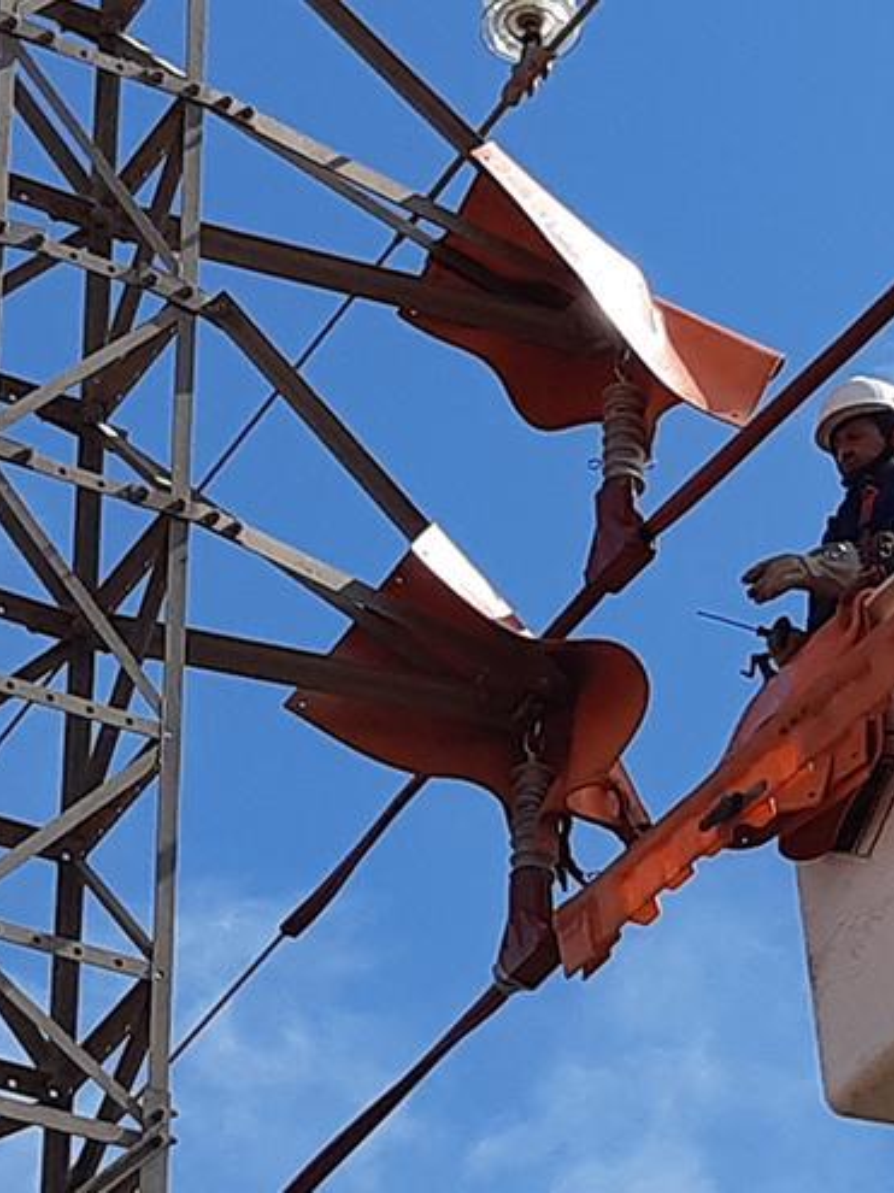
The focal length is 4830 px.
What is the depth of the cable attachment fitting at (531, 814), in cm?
1402.3
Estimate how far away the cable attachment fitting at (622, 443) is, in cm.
1419.5
